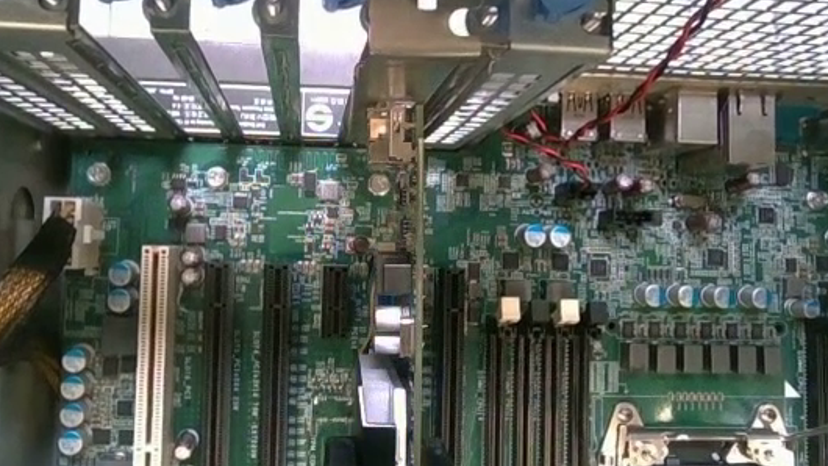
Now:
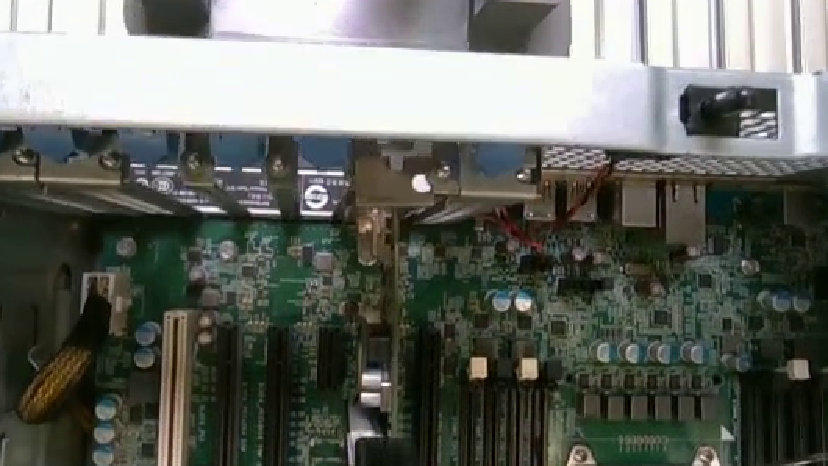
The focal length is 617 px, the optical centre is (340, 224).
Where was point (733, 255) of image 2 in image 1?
[798, 187]
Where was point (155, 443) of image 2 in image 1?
[133, 399]
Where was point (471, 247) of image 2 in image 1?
[498, 176]
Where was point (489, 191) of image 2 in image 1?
[547, 44]
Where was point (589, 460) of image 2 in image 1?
[635, 420]
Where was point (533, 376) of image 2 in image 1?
[574, 319]
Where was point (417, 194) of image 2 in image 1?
[455, 39]
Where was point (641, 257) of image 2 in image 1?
[692, 188]
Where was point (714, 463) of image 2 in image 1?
[777, 424]
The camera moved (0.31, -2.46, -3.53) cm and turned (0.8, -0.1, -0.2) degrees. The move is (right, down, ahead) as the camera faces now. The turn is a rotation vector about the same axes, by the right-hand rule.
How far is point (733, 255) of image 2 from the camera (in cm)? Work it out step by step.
In image 1: (798, 187)
Lens distortion: small
Corrected for the turn = (798, 187) rotated by (-0.8, 0.1, 0.2) degrees = (799, 197)
Disparity in x = 799 − 733 = 66 px
Pixels from centre = 799 − 340 = 459 px
Depth = (focal length × move right − pixels from centre × move ahead) / disparity = (617 × 0.31 − 459 × (-3.53)) / 66 = (191.27 − (-1620.27)) / 66 = 1811.54 / 66 = 27.4 cm
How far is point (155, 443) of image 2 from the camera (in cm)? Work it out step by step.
In image 1: (133, 399)
Lens distortion: small
Corrected for the turn = (133, 399) rotated by (-0.8, 0.1, 0.2) degrees = (133, 408)
Disparity in y = 408 − 443 = -35 px
Pixels from centre = 408 − 224 = 184 px
Depth = (focal length × move down − pixels from centre × move ahead) / disparity = (617 × (-2.46) − 184 × (-3.53)) / (-35) = (-1517.82 − (-649.52)) / (-35) = -868.3 / (-35) = 24.8 cm
